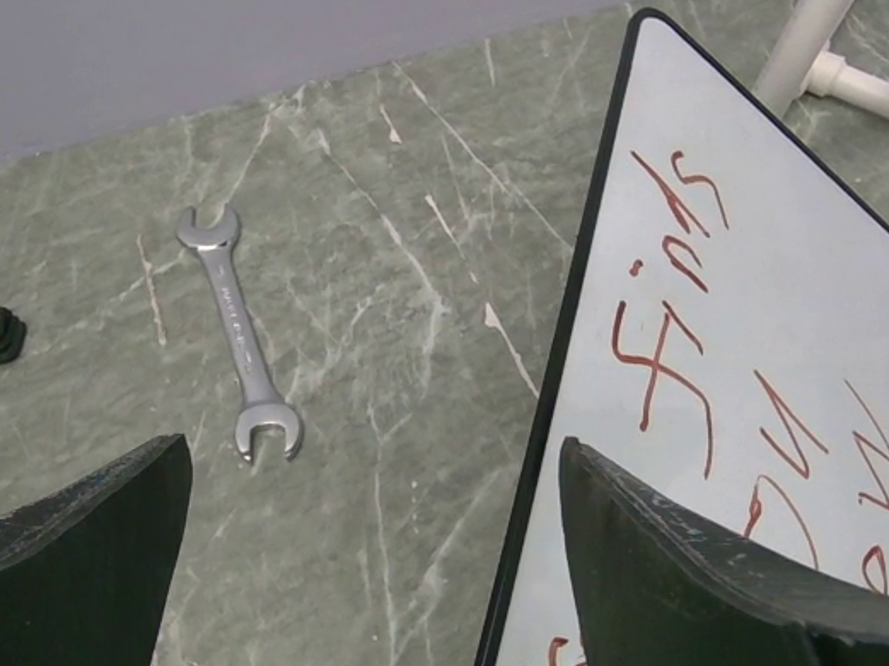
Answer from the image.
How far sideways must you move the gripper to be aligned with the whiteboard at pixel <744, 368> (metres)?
0.171 metres right

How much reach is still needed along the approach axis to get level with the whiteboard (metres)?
approximately 0.147 metres

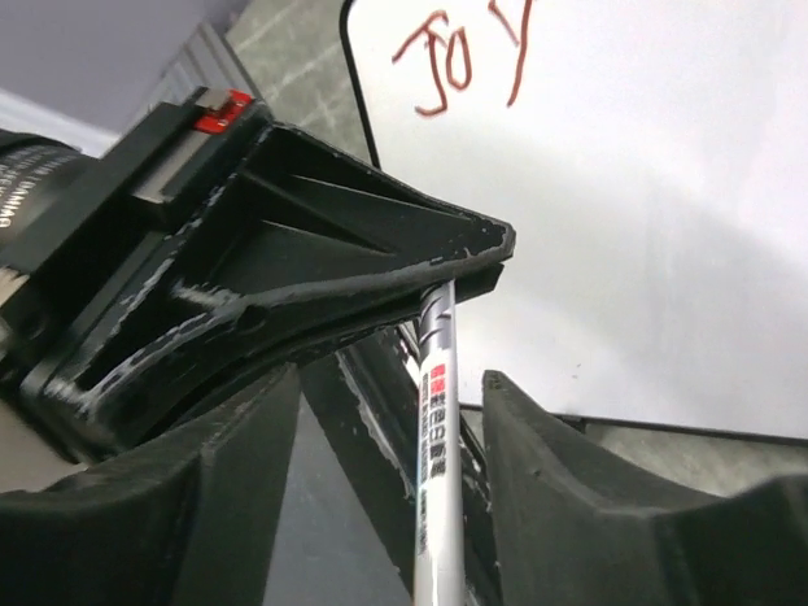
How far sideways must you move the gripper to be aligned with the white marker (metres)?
0.012 metres right

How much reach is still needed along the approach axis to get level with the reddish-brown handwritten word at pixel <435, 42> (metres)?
approximately 0.239 metres

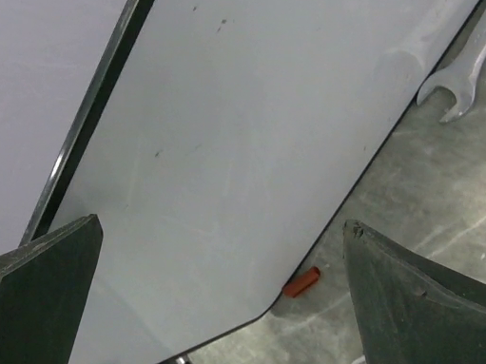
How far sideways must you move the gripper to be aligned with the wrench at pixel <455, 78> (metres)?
0.186 metres right

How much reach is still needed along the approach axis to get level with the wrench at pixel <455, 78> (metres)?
approximately 0.197 metres

